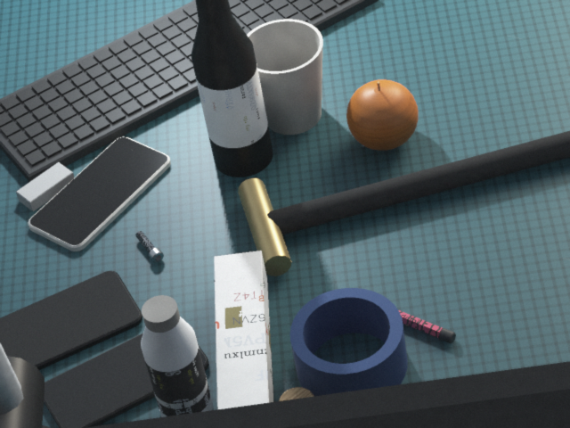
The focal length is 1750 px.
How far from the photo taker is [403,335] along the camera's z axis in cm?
151.6

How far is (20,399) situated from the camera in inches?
55.43

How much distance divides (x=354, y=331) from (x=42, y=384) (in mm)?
294

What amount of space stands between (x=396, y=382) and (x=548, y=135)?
0.344m

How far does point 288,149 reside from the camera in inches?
69.32

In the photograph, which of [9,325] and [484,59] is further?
[484,59]

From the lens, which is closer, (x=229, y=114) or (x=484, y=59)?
(x=229, y=114)

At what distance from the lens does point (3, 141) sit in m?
1.806

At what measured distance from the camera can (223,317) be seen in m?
1.556

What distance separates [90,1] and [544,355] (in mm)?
731

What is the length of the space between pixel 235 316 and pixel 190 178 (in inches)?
9.34

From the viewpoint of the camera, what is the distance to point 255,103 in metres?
1.688

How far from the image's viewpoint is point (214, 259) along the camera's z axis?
161.0cm

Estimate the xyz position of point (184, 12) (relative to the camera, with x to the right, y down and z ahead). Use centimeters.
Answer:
(-11.0, -22.0, 191.8)

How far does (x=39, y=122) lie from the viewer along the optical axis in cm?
181.9

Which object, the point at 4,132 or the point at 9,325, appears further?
the point at 4,132

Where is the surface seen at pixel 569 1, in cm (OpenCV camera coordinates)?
(30.3, -22.7, 186.6)
